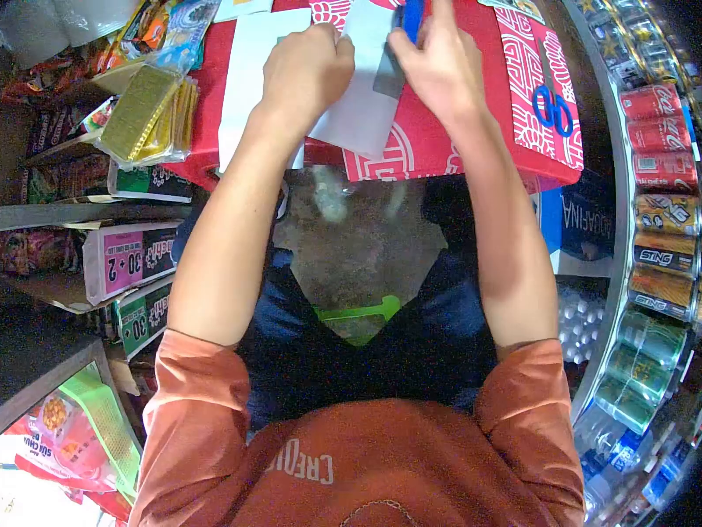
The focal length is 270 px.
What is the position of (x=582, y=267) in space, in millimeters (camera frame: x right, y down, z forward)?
(547, 9, 458)

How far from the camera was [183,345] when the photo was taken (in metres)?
0.187

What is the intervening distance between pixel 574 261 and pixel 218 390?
2.230ft

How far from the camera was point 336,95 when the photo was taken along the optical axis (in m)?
0.196

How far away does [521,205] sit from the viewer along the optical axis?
20.2 centimetres

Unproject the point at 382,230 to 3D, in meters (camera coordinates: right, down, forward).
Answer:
(0.090, -0.091, 0.754)

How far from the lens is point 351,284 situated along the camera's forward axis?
0.760 metres

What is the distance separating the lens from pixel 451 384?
0.328 m

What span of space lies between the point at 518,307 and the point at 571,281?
420mm

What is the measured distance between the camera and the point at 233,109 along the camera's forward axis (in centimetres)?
24.7

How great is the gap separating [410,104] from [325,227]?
0.516 m

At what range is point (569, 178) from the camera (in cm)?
29.0

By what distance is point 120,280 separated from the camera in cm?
31.2

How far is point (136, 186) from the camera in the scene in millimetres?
324

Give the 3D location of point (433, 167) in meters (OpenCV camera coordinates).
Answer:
(0.089, -0.102, 0.267)

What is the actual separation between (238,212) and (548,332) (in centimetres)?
31.2
